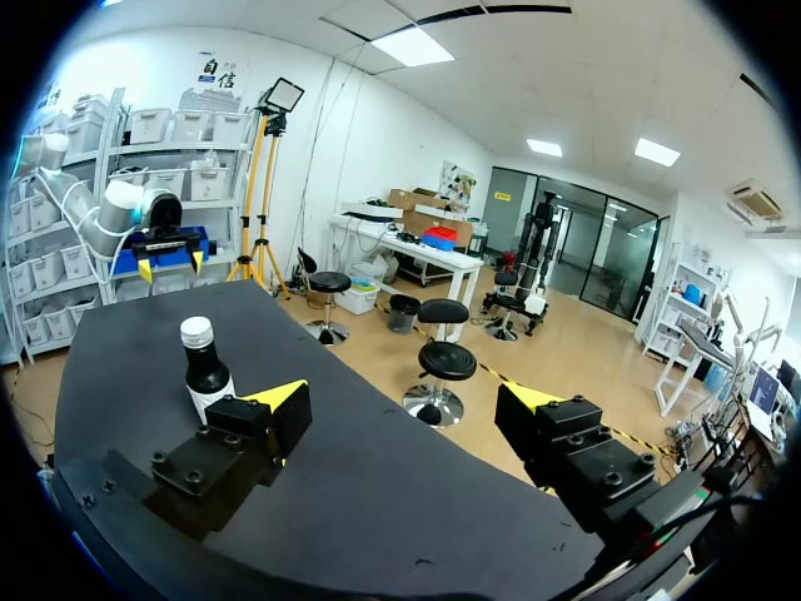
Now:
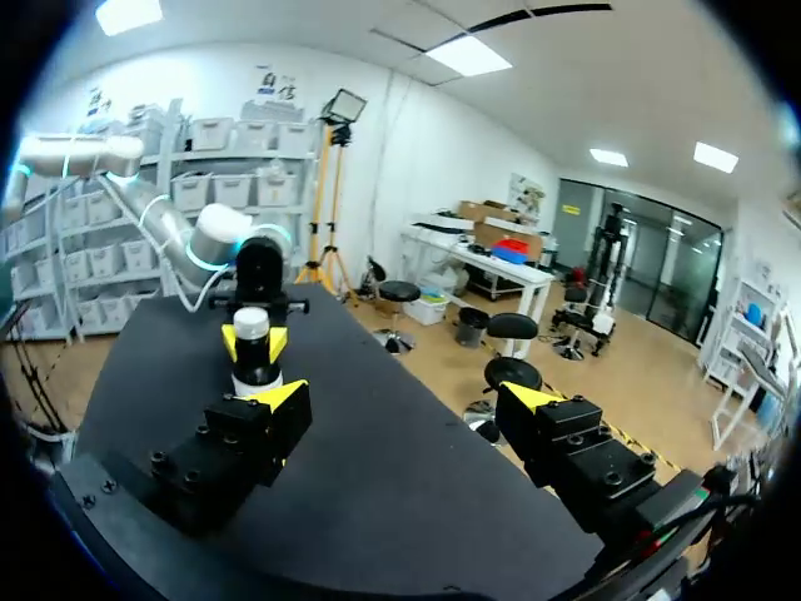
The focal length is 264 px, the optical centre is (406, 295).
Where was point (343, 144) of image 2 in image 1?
[277, 134]
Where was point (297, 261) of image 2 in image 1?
[228, 256]
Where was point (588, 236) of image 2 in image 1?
[519, 221]
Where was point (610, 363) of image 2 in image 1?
[544, 342]
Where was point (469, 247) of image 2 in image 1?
[399, 235]
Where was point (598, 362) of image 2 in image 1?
[532, 341]
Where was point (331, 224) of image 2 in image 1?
[261, 217]
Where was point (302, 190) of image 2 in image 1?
[234, 183]
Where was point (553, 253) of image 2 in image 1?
[483, 238]
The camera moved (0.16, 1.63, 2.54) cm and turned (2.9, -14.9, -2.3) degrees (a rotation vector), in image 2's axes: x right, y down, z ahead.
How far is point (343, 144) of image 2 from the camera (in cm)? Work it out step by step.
In image 1: (277, 134)
Lens distortion: too large to triangulate
Estimated depth ≈ 178.9 cm
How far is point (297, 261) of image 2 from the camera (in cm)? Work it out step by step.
In image 1: (228, 256)
Lens distortion: too large to triangulate
Estimated depth ≈ 193.6 cm
